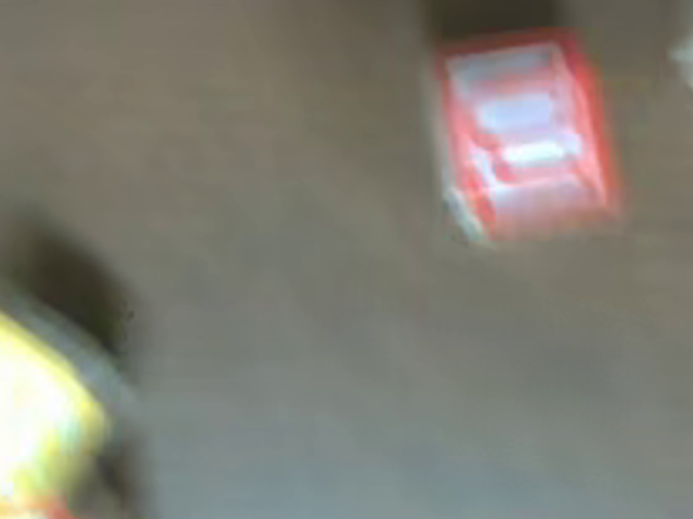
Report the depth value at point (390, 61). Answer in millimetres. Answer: 243 mm
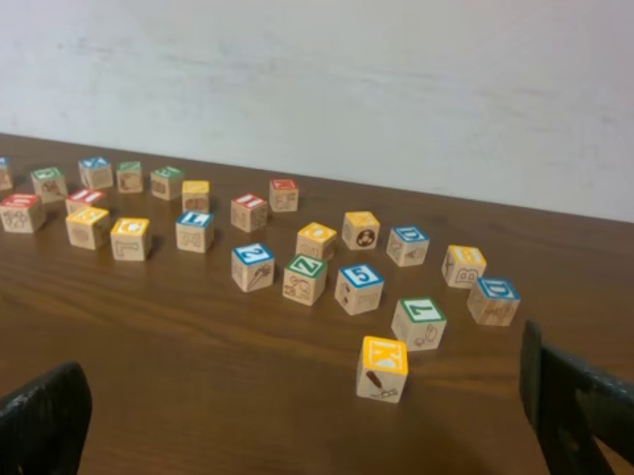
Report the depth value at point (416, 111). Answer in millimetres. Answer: 568 mm
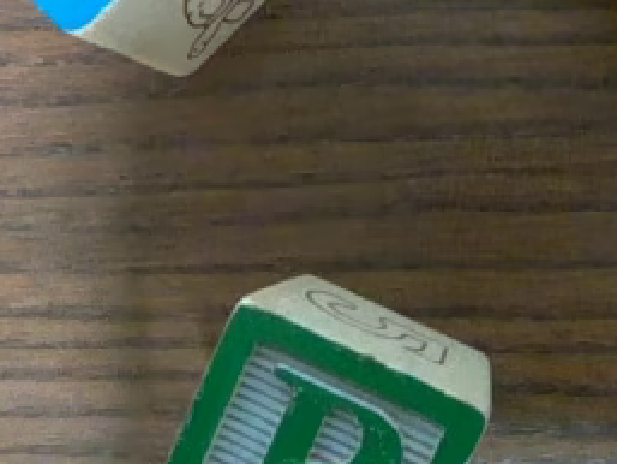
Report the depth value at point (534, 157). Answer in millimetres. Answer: 107 mm
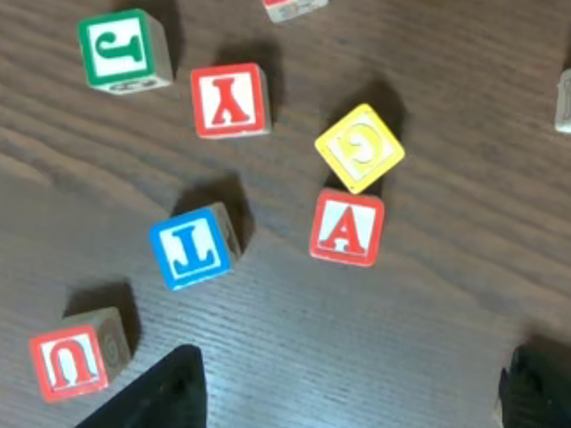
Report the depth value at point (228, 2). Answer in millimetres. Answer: 279 mm
